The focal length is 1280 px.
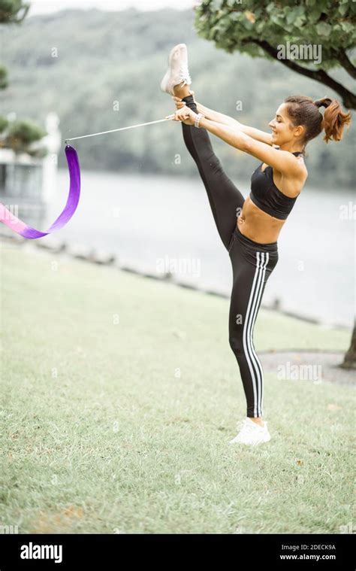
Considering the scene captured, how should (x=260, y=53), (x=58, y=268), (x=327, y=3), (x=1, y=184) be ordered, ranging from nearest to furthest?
(x=327, y=3), (x=260, y=53), (x=58, y=268), (x=1, y=184)

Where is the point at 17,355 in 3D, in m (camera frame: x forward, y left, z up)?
(11.50, 1.44, -0.63)

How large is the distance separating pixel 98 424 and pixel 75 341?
5.58 m

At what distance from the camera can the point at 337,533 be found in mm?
5961

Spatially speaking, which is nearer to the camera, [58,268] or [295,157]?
[295,157]

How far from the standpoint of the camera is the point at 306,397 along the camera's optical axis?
11242mm

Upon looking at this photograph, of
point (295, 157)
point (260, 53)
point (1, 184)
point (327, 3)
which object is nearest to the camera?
point (295, 157)

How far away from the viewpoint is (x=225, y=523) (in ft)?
19.1

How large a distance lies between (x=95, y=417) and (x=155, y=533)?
2.85m

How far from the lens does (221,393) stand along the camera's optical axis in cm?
1083

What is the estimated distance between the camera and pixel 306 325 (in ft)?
70.3

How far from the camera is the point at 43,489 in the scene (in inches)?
241

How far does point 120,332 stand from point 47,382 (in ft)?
19.2

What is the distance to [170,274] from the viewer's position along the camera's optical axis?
1112 inches

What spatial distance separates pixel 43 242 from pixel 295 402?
24655mm

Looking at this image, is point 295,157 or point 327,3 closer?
point 295,157

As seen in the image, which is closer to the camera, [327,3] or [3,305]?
[327,3]

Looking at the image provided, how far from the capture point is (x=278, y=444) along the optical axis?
8.03 metres

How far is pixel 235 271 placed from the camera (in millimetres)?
7750

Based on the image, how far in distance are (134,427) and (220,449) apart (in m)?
0.79

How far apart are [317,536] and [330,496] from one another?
805mm

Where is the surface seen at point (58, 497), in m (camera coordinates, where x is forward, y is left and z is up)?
(5.98, 0.56, -0.99)

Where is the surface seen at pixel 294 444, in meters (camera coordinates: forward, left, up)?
(8.27, -0.75, -1.02)
